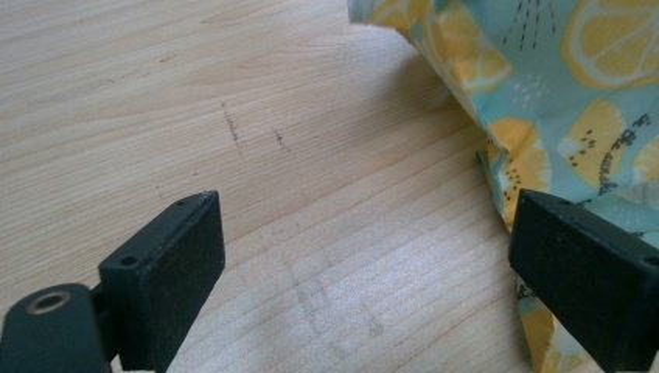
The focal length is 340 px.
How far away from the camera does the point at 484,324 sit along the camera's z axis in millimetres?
127

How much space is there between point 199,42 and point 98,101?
0.232 ft

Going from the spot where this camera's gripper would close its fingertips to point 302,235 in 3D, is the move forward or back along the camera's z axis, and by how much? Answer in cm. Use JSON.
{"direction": "forward", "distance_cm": 3.4}

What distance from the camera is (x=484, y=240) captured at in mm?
143

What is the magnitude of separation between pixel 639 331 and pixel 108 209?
18.9 centimetres

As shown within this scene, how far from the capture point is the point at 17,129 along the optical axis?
18.6cm

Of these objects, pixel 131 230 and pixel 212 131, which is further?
pixel 212 131

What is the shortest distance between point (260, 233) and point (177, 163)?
0.060m

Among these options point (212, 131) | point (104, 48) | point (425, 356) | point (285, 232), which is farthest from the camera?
point (104, 48)

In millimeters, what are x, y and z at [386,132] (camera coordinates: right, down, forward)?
(29, -28, 175)

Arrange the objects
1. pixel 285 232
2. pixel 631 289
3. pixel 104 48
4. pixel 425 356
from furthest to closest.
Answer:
pixel 104 48, pixel 285 232, pixel 425 356, pixel 631 289

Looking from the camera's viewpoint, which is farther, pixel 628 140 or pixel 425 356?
pixel 628 140

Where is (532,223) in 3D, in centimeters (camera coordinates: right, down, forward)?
(5.0, 0.9, 8.3)

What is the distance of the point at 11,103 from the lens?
19.7 cm

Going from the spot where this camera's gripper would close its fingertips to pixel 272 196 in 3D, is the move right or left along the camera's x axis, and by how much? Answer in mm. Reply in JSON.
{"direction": "left", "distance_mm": 36}

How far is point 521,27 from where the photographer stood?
0.479 ft

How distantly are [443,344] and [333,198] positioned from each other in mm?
74

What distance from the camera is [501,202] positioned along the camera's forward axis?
0.149 metres

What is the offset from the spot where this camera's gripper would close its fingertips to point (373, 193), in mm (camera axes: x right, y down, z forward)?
(11, -4, 44)

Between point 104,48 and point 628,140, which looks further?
point 104,48

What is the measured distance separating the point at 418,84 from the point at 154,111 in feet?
0.493

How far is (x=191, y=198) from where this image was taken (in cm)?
8.8

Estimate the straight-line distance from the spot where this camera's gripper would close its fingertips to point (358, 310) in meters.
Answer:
0.044

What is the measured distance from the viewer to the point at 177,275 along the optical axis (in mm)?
72

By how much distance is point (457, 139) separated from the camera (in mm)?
171

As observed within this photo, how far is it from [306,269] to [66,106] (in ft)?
0.568

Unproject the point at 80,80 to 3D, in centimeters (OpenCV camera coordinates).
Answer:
(-15.3, -6.5, 20.5)
